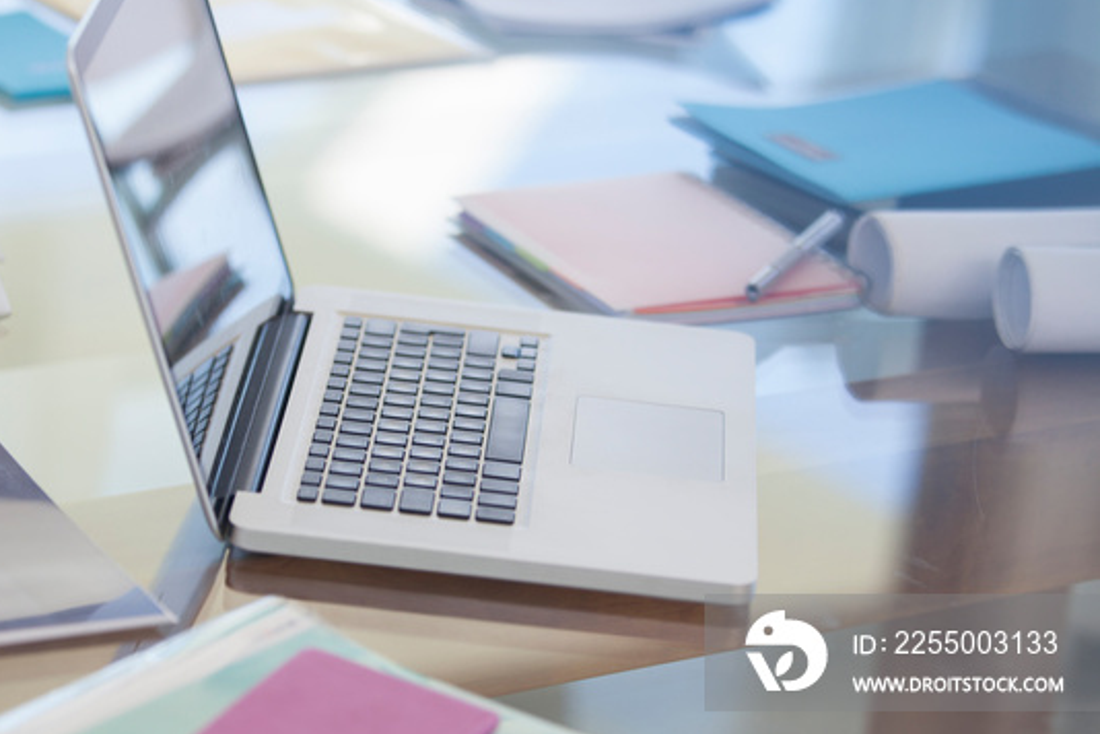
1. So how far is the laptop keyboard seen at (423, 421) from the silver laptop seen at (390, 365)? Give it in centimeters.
5.7 cm
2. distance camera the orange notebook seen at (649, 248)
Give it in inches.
60.1 in
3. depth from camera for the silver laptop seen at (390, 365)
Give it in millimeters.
1338 mm
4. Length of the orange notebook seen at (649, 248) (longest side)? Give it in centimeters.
24.8 cm
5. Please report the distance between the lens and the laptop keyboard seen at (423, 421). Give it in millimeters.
1292 mm
